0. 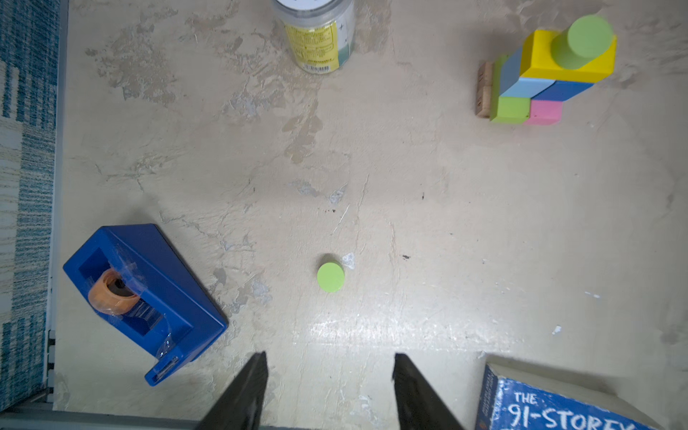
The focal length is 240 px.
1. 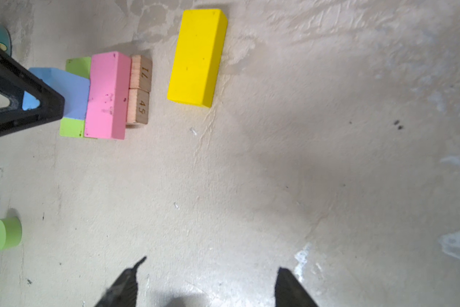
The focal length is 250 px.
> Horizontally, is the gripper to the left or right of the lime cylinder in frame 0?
left
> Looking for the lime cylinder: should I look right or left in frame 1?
left
